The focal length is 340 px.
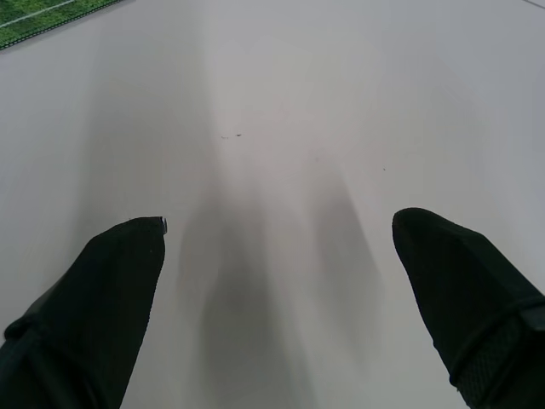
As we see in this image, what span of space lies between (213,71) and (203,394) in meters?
0.14

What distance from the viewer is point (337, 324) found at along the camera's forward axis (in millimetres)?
116

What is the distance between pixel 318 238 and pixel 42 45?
16.5 centimetres

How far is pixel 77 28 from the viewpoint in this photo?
0.18m

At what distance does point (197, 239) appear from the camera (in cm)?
12.2

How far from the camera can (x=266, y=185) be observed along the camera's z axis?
13.8cm

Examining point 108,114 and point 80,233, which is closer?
point 80,233

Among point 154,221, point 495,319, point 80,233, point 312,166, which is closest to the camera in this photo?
point 495,319

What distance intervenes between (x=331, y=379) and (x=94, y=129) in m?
0.13

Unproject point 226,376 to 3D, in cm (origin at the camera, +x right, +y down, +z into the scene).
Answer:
(-1.2, 5.3, 10.2)

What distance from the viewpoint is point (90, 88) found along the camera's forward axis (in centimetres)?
15.5

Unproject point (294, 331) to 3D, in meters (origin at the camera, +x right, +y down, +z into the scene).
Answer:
(0.009, 0.043, 0.113)

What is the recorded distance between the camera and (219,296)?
0.376ft

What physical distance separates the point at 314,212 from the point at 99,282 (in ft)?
0.29

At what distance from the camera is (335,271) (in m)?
0.13

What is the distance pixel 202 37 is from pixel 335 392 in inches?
7.01

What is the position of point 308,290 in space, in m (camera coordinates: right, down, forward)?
(0.015, 0.031, 0.121)

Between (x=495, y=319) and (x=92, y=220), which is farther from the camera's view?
(x=92, y=220)

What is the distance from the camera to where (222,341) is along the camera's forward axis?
107mm

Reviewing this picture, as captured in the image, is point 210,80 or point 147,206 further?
point 210,80

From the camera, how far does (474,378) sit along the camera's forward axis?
0.217 ft

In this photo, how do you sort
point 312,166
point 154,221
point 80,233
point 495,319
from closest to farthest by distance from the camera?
point 495,319, point 154,221, point 80,233, point 312,166
